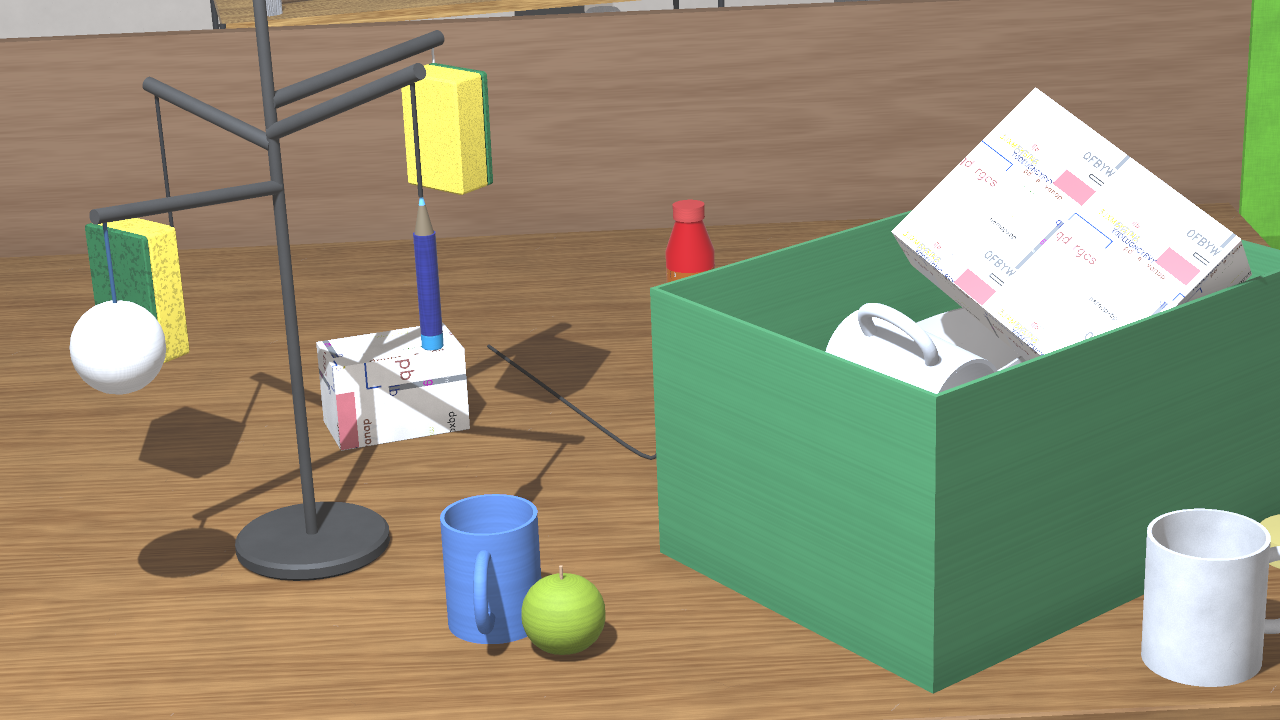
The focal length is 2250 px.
Could you estimate how far the box at (x=1063, y=234) is from the camera? Measure in feet. Format: JSON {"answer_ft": 5.5}
is the sponge at (x=142, y=274) further away than 8 feet from cam
Format: JSON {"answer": false}
What distance separates the ball at (x=117, y=347) from the camera? Measure in feet. Format: JSON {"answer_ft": 5.1}
depth from camera for the surface at (x=250, y=611)
Measure in feet. Format: JSON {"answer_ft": 5.6}
What's the camera's distance to the surface at (x=173, y=38)? Measure in feet. Format: JSON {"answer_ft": 8.0}
